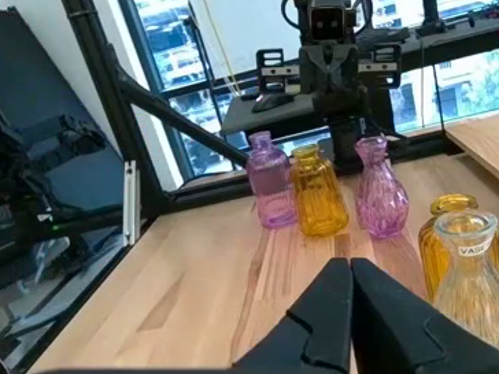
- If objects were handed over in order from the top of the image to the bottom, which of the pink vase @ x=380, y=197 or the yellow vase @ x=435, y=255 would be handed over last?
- The yellow vase.
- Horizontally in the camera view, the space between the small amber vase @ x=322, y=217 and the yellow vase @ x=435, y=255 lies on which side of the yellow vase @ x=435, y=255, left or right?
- Left.
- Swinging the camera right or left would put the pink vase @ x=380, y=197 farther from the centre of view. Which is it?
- Left.
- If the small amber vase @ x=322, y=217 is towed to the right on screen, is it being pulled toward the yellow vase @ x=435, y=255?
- Yes.
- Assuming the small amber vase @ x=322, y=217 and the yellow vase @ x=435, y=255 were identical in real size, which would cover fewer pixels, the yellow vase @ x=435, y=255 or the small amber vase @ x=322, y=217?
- The small amber vase.
